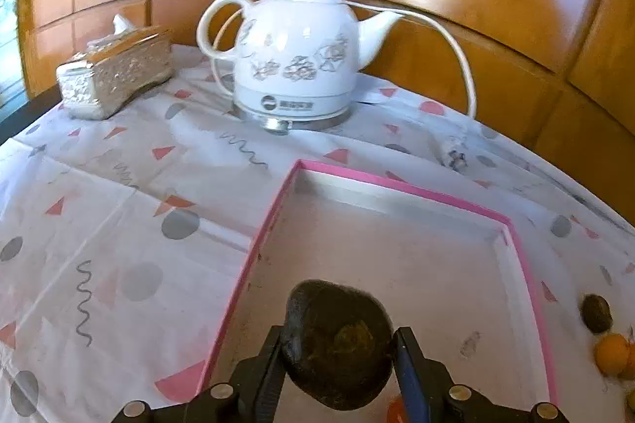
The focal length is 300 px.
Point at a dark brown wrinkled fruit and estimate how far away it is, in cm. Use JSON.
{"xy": [335, 340], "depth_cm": 10.0}
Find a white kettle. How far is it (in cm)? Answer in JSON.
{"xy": [300, 50], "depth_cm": 24.7}
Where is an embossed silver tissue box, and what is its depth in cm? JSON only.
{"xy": [120, 65], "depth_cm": 26.9}
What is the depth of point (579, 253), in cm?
29.1
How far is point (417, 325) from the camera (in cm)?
18.2
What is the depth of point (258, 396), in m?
0.076
